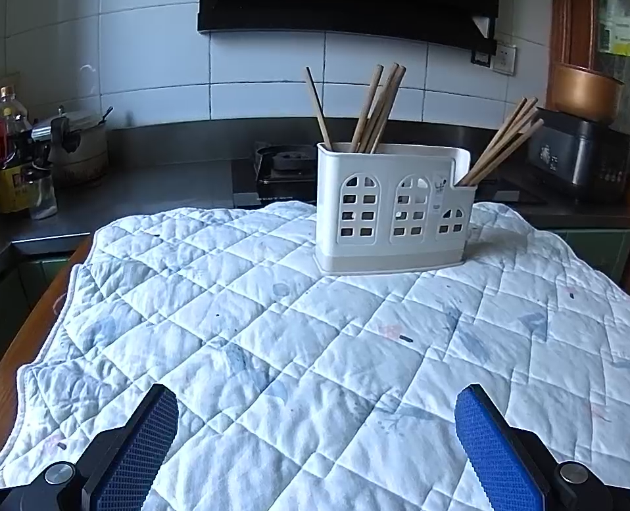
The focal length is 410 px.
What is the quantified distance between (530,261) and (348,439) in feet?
1.345

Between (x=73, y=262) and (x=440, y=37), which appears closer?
(x=73, y=262)

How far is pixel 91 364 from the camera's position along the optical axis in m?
0.306

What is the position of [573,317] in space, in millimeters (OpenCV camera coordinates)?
(294, 66, 392)

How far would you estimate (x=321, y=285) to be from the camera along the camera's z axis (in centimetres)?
44.8

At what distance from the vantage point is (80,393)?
26.7 centimetres

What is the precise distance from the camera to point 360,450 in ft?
0.800

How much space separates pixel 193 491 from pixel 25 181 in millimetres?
767

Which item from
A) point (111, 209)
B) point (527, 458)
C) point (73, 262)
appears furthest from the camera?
point (111, 209)

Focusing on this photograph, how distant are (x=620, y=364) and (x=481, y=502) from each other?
242 mm

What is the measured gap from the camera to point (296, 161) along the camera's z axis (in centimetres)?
89.6

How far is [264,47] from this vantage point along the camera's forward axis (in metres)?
1.046

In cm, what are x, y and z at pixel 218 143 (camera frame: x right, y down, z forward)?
(-27.7, -32.4, 111.3)

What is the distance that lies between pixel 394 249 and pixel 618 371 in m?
0.289

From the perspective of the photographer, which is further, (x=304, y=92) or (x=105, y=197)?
(x=304, y=92)

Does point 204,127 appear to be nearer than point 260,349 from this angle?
No

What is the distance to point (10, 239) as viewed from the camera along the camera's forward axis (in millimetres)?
616

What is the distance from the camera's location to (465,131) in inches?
49.13

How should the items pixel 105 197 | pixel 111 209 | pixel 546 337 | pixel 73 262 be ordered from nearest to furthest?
1. pixel 546 337
2. pixel 73 262
3. pixel 111 209
4. pixel 105 197

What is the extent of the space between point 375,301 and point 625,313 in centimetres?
32.7

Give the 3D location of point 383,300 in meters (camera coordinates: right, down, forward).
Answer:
(0.072, 0.047, 0.421)

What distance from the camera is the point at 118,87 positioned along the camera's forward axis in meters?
1.001

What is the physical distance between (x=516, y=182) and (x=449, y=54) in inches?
18.76
